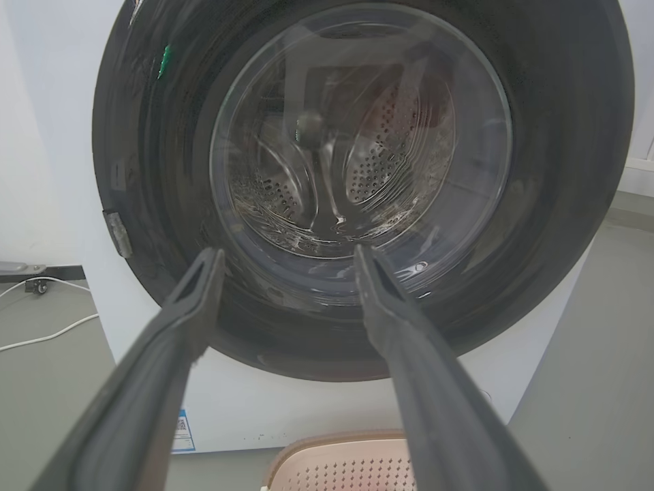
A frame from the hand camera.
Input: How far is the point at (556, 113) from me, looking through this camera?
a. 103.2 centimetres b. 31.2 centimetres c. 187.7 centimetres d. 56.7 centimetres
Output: b
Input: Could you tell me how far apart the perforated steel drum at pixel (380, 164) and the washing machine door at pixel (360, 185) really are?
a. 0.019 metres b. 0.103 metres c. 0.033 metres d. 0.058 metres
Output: c
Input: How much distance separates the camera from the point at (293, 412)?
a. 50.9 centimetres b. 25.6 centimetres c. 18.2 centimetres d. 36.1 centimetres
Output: a
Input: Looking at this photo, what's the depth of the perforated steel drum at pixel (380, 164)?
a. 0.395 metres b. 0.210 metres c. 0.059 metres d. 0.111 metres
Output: a
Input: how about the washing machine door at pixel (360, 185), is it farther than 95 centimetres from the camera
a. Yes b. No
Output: b
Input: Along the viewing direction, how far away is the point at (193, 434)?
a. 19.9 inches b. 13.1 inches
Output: a
